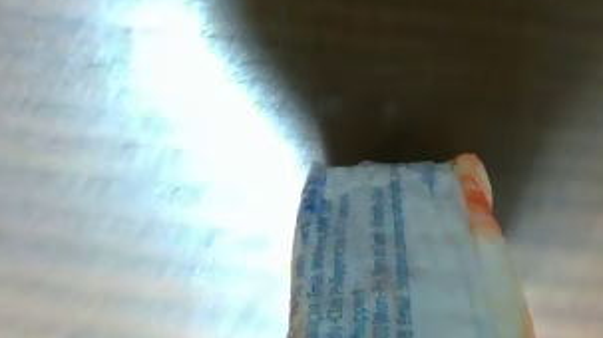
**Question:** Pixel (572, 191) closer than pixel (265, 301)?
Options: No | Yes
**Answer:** Yes

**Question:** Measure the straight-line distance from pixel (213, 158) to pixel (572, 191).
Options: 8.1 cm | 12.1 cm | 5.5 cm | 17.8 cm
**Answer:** 5.5 cm

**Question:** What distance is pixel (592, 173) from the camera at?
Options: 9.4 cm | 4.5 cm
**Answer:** 9.4 cm

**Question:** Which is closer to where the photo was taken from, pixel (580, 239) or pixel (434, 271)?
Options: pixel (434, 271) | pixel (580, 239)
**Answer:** pixel (434, 271)

